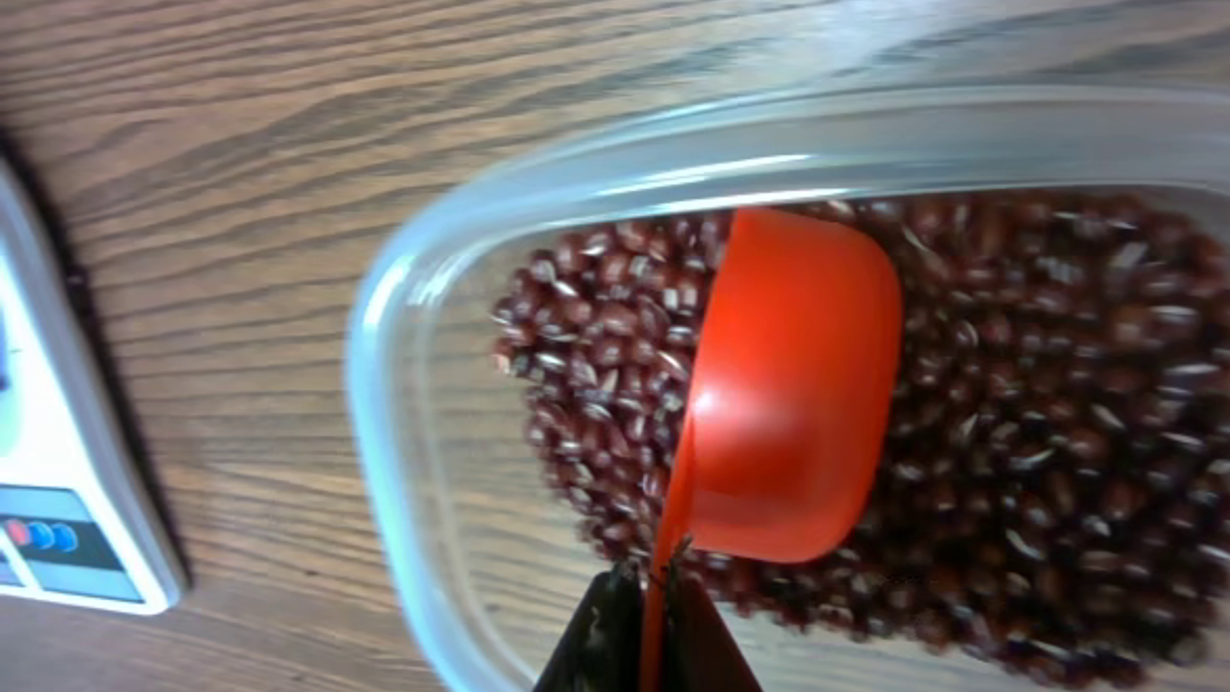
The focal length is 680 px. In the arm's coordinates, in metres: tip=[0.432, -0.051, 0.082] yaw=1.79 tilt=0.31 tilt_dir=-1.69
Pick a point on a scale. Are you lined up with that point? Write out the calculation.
Scale: at (86, 546)
Spot straight below the gripper: (693, 546)
Error right in the image ~ -0.254 m
Error up in the image ~ -0.087 m
Image right, in the arm's axes = (cos(yaw), sin(yaw)) = (cos(1.79), sin(1.79)) = (-0.217, 0.976)
Image up, in the arm's axes = (-sin(yaw), cos(yaw)) = (-0.976, -0.217)
Move = error right * image right + error up * image up = -0.254 * (-0.217, 0.976) + (-0.087) * (-0.976, -0.217) = (0.140, -0.229) m
Goal = tip + move = (0.432, -0.051) + (0.140, -0.229) = (0.572, -0.280) m
Length of the move = sqrt(0.140**2 + (-0.229)**2) = 0.268 m
Lined up (within 0.02 m)? 0.268 >= 0.02, so no
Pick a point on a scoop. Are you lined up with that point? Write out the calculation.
Scoop: at (803, 323)
Spot straight below the gripper: (693, 546)
Error right in the image ~ 0.013 m
Error up in the image ~ 0.037 m
Image right, in the arm's axes = (cos(yaw), sin(yaw)) = (cos(1.79), sin(1.79)) = (-0.217, 0.976)
Image up, in the arm's axes = (-sin(yaw), cos(yaw)) = (-0.976, -0.217)
Move = error right * image right + error up * image up = 0.013 * (-0.217, 0.976) + 0.037 * (-0.976, -0.217) = (-0.039, 0.005) m
Goal = tip + move = (0.432, -0.051) + (-0.039, 0.005) = (0.393, -0.046) m
Length of the move = sqrt((-0.039)**2 + 0.005**2) = 0.039 m
Lined up (within 0.02 m)? 0.039 >= 0.02, so no
